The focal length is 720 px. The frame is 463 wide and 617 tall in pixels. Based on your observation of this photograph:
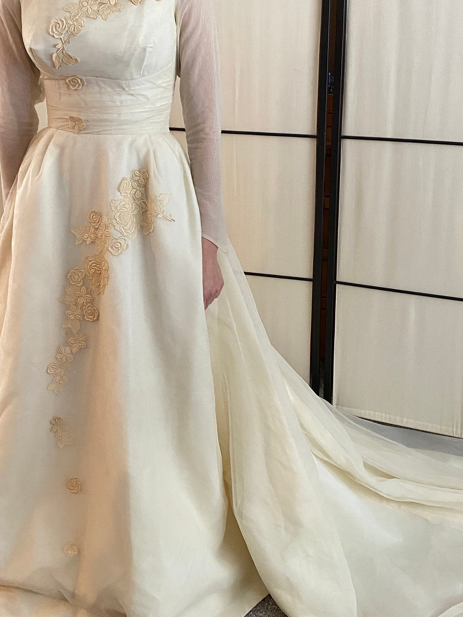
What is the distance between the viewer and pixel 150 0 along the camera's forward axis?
1.24 m

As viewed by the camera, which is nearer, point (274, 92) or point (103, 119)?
point (103, 119)

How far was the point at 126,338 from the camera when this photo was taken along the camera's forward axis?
135 cm

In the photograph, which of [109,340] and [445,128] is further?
[445,128]

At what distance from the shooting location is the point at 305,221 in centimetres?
199

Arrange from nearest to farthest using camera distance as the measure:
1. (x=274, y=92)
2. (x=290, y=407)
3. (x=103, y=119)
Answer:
(x=103, y=119)
(x=290, y=407)
(x=274, y=92)

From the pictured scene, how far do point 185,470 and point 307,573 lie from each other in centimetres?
32

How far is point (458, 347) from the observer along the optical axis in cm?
198

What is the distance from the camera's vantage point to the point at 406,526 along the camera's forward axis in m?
1.67

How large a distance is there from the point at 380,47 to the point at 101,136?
2.75 ft

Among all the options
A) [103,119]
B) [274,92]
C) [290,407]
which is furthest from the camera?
[274,92]

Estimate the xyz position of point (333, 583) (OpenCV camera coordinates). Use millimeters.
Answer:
(206, 555, 1494)

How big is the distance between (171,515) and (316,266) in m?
0.86

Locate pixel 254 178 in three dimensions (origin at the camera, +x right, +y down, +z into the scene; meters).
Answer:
(0.06, -0.36, 1.99)

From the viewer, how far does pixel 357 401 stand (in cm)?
217

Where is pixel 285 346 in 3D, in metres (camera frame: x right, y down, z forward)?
(0.16, 0.11, 2.17)

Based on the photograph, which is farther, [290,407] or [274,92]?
[274,92]

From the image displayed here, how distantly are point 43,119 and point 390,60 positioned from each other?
0.92 m

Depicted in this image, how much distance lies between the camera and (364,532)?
5.30 feet

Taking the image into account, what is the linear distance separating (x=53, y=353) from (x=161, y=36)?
2.09ft

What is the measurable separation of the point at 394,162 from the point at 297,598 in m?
1.08

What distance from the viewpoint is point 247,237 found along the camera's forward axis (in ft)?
6.77

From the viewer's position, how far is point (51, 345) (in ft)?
4.66
